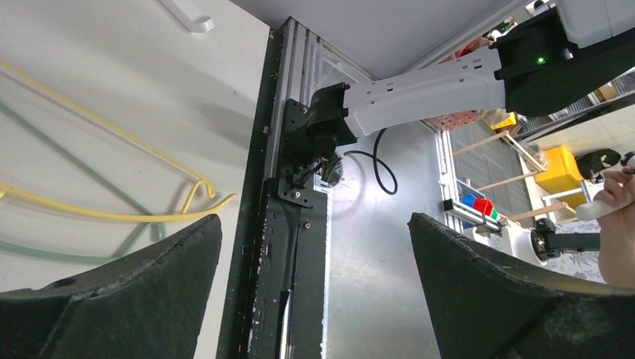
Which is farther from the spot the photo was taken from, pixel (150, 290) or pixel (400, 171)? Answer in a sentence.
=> In this photo, of pixel (150, 290) and pixel (400, 171), the more distant one is pixel (400, 171).
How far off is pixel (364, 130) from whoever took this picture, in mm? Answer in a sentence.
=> From the look of it, pixel (364, 130) is 451 mm from the camera.
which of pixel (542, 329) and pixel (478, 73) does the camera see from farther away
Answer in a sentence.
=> Of pixel (542, 329) and pixel (478, 73), the camera is farther from pixel (478, 73).
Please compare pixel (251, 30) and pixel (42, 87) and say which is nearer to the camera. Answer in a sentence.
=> Of pixel (42, 87) and pixel (251, 30), the one nearer the lens is pixel (42, 87).
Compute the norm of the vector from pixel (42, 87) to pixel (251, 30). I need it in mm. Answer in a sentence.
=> The distance of pixel (42, 87) from pixel (251, 30) is about 354 mm.
